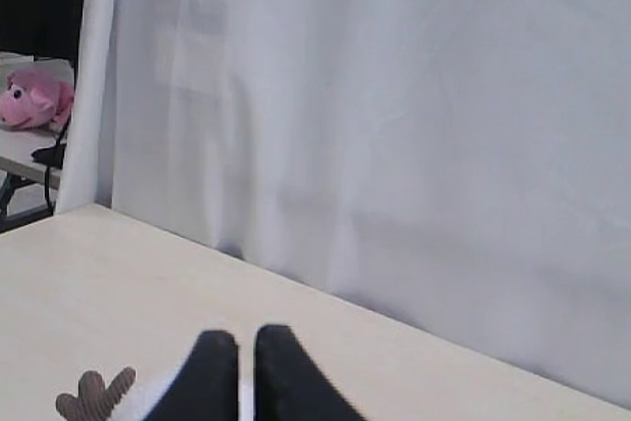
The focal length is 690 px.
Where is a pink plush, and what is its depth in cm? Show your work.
Position in the image: (38, 101)
Endpoints: (23, 128), (49, 75)
Span in pixels = √((49 - 23)² + (128 - 75)²) = 59 px
True span ≈ 10.9 cm
Depth = focal length × true span / span in pixels = 690 × 10.9 / 59 = 127.5 cm
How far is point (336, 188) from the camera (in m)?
0.817
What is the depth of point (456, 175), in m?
0.735
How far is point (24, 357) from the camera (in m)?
0.695
